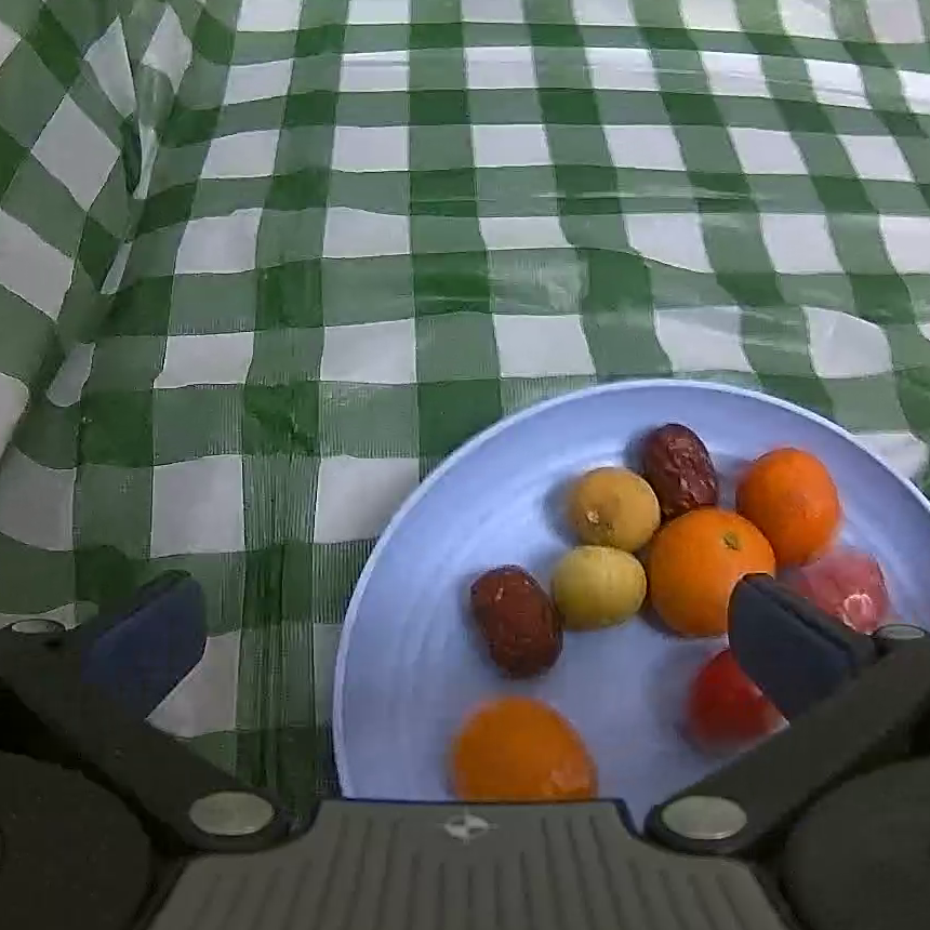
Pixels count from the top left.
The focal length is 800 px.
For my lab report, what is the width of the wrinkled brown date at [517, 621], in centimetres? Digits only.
2.2
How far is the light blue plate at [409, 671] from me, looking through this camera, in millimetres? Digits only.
210
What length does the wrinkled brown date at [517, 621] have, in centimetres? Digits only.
3.3
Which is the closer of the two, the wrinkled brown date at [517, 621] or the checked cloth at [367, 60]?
wrinkled brown date
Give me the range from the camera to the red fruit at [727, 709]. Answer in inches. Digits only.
7.6
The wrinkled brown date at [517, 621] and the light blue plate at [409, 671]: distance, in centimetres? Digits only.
3.3
